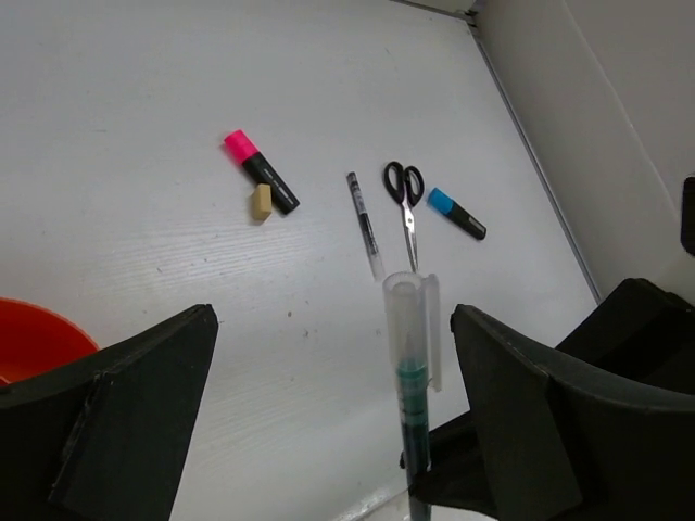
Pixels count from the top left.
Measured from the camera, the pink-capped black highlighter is 18.0 inches away.
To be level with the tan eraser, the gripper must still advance 9.6 inches.
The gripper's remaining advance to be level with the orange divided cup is 2.2 inches.
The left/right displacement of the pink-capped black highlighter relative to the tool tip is 4.0 inches left.
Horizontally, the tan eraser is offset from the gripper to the left.
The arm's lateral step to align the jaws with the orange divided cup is 7.8 inches left.
